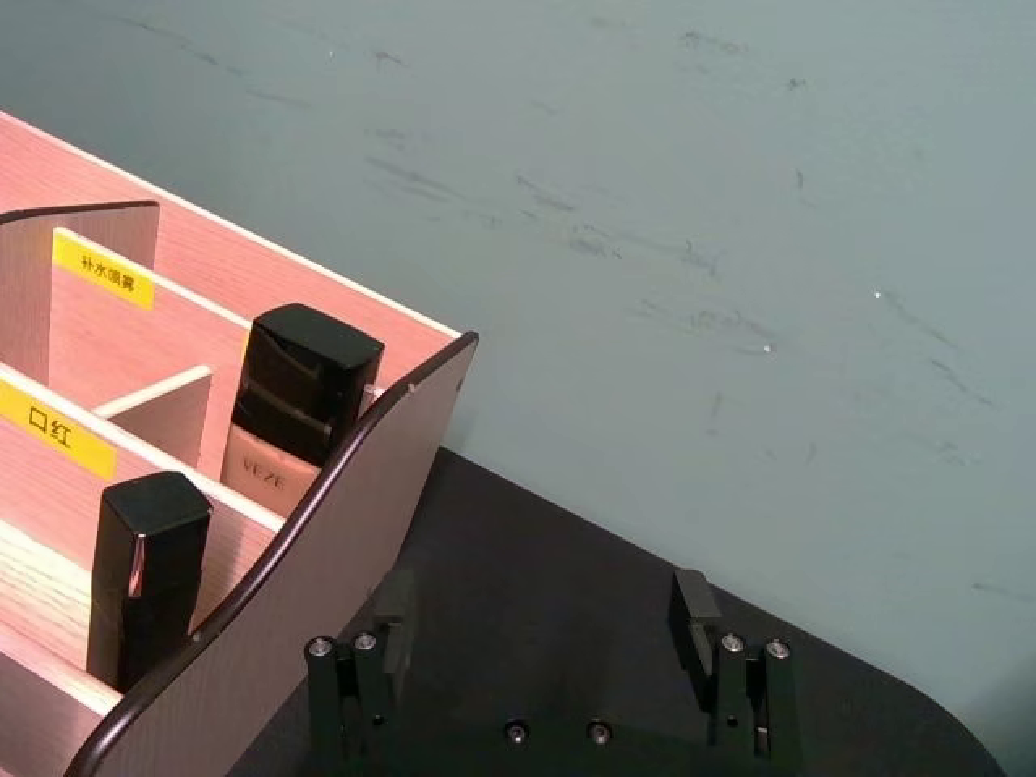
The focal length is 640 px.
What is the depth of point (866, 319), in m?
0.350
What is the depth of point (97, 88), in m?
0.451
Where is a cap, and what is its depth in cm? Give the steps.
Position in the image: (311, 365)
Edges: (272, 442), (330, 315)
Size in pixels = sqrt((330 - 272)^2 + (442 - 315)^2) = 140 px
Real size ≈ 4.7 cm
Depth = focal length * real size / size in pixels = 640 * 4.7 / 140 = 21.5 cm
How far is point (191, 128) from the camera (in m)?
0.438
